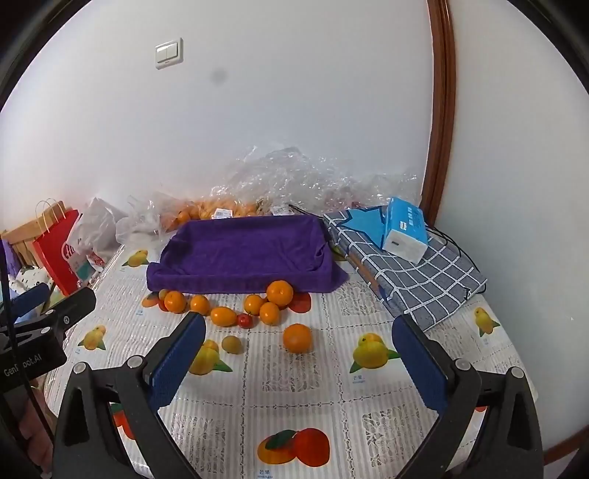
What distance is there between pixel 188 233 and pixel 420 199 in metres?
0.72

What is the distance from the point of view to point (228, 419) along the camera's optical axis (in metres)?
0.21

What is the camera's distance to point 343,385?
0.25 m

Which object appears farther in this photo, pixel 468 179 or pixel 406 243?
pixel 468 179

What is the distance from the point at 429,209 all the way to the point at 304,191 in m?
0.44

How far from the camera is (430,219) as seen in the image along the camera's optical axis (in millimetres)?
693

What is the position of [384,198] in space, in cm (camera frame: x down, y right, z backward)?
(-15.1, 25.0, -61.6)

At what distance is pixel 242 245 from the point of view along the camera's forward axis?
503 mm

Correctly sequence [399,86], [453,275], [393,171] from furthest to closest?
[393,171], [399,86], [453,275]

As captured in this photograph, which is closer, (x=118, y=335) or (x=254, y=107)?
(x=118, y=335)

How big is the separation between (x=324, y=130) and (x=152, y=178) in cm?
56.2

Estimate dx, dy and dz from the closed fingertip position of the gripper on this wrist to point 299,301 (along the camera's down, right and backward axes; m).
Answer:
(0.049, -0.001, -0.250)

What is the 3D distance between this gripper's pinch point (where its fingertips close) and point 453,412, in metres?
0.10

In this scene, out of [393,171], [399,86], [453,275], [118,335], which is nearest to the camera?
[118,335]

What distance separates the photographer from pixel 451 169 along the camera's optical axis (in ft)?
1.83

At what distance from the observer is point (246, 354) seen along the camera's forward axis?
0.30 metres

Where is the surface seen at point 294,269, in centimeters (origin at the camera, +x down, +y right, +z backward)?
(3.7, -0.9, -43.5)

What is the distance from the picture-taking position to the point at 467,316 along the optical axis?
0.32m

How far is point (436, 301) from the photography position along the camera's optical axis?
333 mm

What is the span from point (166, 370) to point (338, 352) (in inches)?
10.86

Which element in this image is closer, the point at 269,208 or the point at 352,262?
the point at 352,262

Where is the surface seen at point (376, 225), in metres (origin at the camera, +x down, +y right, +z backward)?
(-0.060, 0.182, -0.510)

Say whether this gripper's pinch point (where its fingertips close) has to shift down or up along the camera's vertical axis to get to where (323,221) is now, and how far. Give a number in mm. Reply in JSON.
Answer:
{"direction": "up", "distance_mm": 104}

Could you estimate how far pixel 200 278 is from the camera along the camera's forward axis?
372 mm

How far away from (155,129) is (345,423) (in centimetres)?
81.6

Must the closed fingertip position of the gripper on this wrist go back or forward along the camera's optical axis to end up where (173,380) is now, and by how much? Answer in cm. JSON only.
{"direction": "back", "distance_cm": 5.9}

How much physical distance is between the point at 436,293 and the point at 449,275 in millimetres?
63
